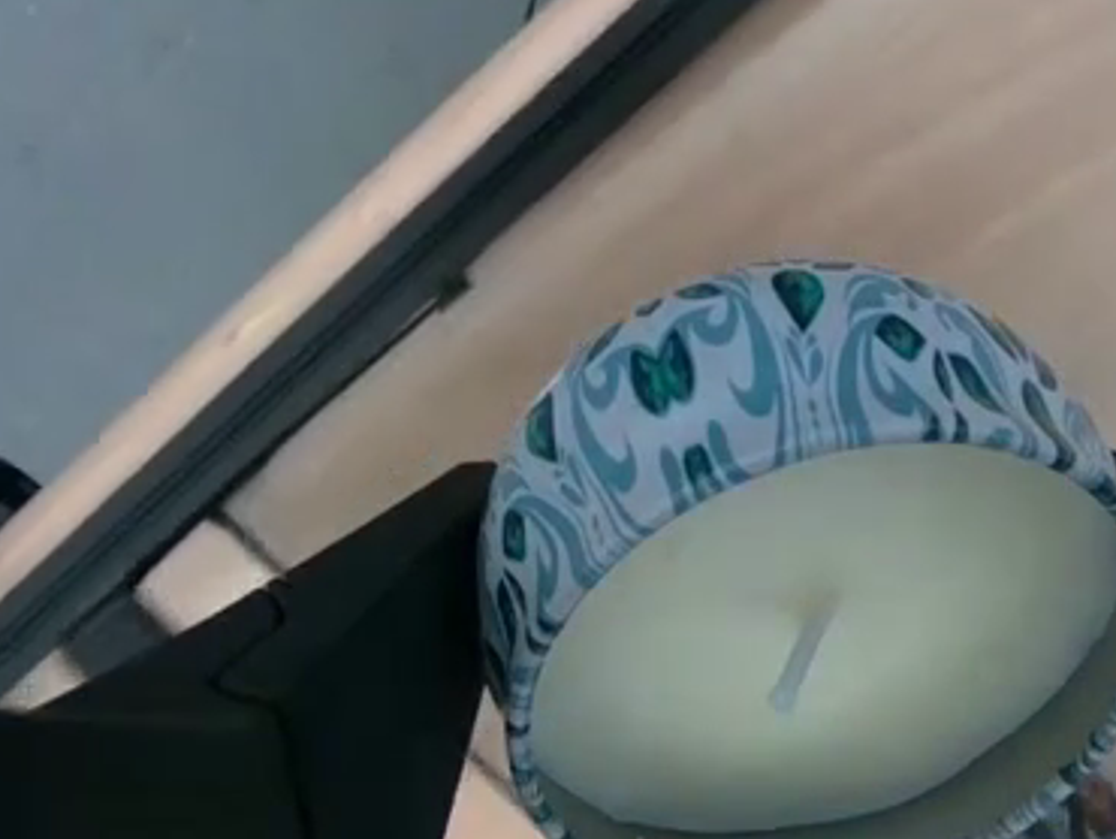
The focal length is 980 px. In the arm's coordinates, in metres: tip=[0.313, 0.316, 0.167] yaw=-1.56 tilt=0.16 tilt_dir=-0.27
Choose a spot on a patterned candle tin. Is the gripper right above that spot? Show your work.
Patterned candle tin: pixel (815, 559)
Where the gripper would land: (777, 490)
Gap right in the image ≈ 0.000 m
Gap up in the image ≈ 0.003 m
Image right, in the arm's axes = (cos(yaw), sin(yaw)) = (cos(-1.56), sin(-1.56)) = (0.011, -1.000)
Image up, in the arm's axes = (-sin(yaw), cos(yaw)) = (1.000, 0.011)
Move = gap right * image right + gap up * image up = 0.000 * (0.011, -1.000) + 0.003 * (1.000, 0.011) = (0.003, 0.000) m
Target = tip + move = (0.313, 0.316) + (0.003, 0.000) = (0.316, 0.316) m
Length of the move = sqrt(0.003^2 + 0.000^2) = 0.003 m
Lined up (within 0.02 m)? 0.003 < 0.02, so yes
